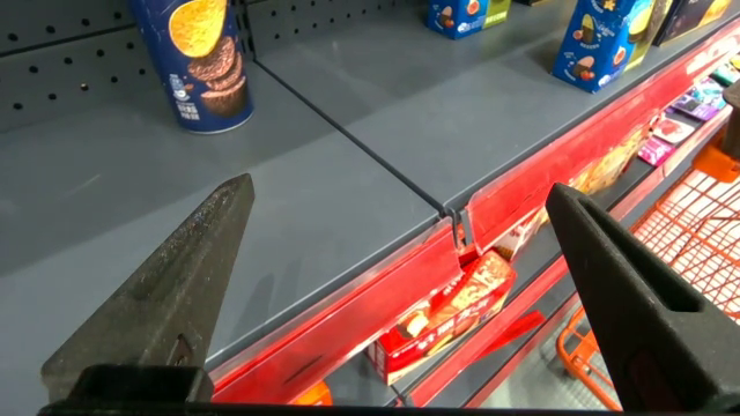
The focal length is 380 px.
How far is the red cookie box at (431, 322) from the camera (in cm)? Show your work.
Actual span ≈ 27.0 cm
Edge pixels: (373, 362), (511, 269)
Span in the image = sqrt((511 - 373)^2 + (362 - 269)^2) = 166 px
Depth = focal length * actual span / span in the image = 380 * 27.0 / 166 = 61.8 cm
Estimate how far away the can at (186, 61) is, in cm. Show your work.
Actual span ≈ 5.9 cm
Edge pixels: (158, 73), (238, 41)
Span in the image = sqrt((238 - 158)^2 + (73 - 41)^2) = 86 px
Depth = focal length * actual span / span in the image = 380 * 5.9 / 86 = 26.1 cm
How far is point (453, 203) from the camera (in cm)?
25.1
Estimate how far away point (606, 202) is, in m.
0.853
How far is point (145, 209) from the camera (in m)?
0.243
